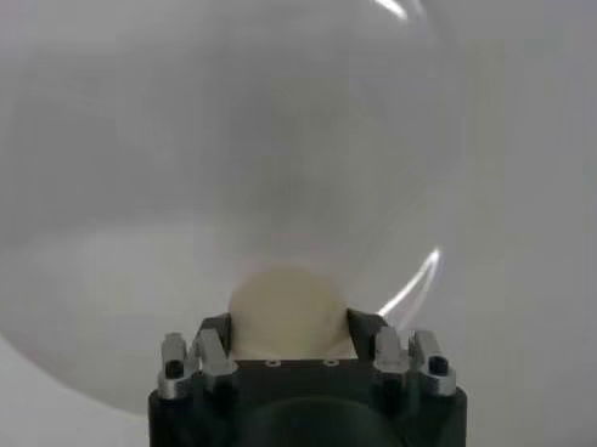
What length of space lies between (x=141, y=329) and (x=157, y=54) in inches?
6.56

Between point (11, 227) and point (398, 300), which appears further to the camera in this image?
point (398, 300)

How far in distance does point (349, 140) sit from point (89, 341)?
209 millimetres

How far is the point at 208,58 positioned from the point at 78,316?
174mm

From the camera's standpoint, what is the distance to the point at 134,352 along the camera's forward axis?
0.795 feet

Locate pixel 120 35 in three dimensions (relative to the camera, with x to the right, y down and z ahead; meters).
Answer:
(-0.102, -0.107, 0.224)

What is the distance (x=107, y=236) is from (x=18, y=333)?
0.08 meters

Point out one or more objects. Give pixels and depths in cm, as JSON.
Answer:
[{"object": "plate", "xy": [186, 182], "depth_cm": 24.3}]

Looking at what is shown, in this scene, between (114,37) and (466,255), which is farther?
(466,255)

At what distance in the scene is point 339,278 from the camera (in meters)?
0.28

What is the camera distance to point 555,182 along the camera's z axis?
1.057 ft

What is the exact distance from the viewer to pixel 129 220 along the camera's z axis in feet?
0.77

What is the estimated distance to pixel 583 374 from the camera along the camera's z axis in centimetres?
34.7

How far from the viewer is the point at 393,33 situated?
26.4cm

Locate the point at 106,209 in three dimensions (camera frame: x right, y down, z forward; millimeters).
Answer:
(-114, -8, 231)

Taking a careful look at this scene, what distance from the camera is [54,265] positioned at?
0.739ft

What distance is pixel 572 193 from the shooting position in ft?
1.08

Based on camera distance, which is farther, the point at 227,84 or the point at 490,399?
the point at 490,399
